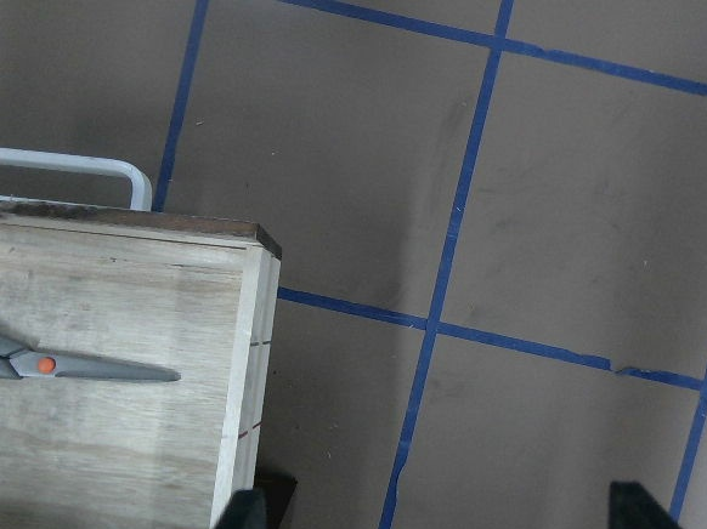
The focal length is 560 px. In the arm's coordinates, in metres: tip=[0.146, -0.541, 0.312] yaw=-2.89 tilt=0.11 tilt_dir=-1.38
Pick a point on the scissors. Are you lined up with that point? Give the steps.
Scissors: at (20, 360)
Spot straight below the gripper: (407, 364)
Offset right in the picture: about -0.247 m
Offset up in the picture: about 0.023 m
Picture right, in the arm's axes = (cos(yaw), sin(yaw)) = (cos(-2.89), sin(-2.89)) = (-0.969, -0.249)
Picture up, in the arm's axes = (-sin(yaw), cos(yaw)) = (0.249, -0.969)
Move = offset right * picture right + offset up * picture up = -0.247 * (-0.969, -0.249) + 0.023 * (0.249, -0.969) = (0.245, 0.039) m
Target = tip + move = (0.146, -0.541) + (0.245, 0.039) = (0.391, -0.502) m
Distance to move = sqrt(0.245^2 + 0.039^2) = 0.248 m
Lined up (within 0.02 m)? 0.248 >= 0.02, so no
